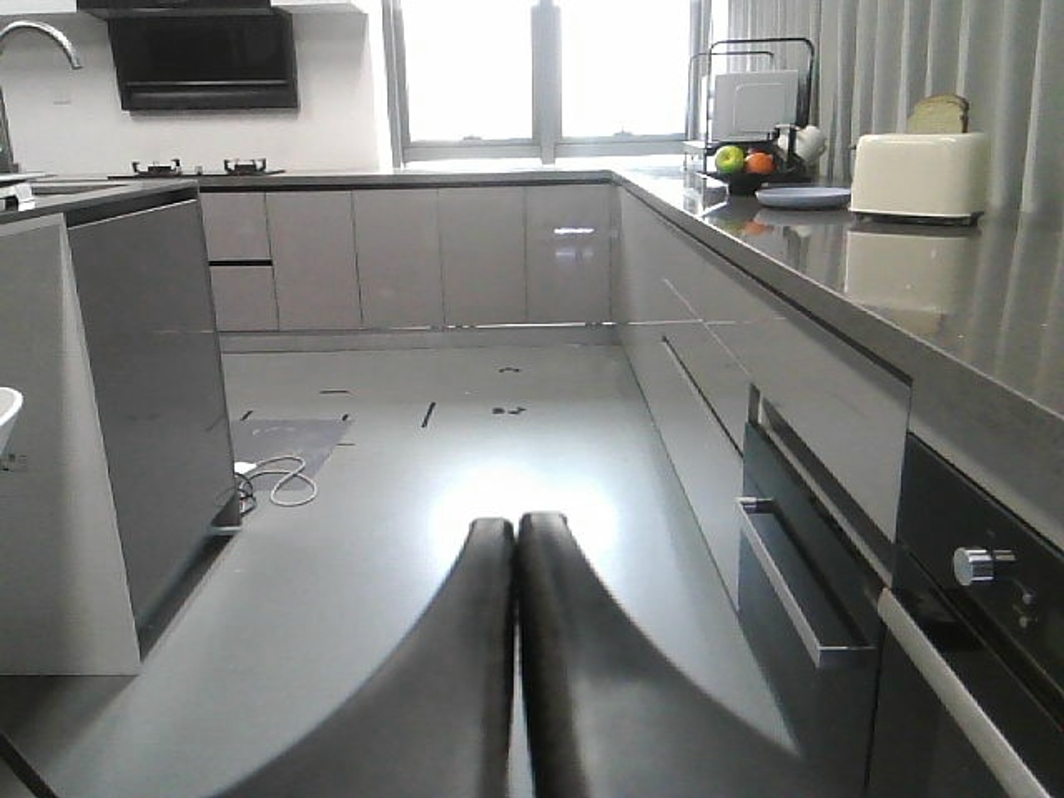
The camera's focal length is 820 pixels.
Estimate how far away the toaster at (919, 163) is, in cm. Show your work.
Real size ≈ 15.1 cm
Endpoints: (919, 133), (919, 220)
Size in the image = 220 - 133 = 87 px
Distance from the camera = focal length * real size / size in the image = 820 * 15.1 / 87 = 142.3 cm
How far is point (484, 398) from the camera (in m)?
3.24
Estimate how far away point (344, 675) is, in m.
1.58
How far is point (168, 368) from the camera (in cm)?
181.2
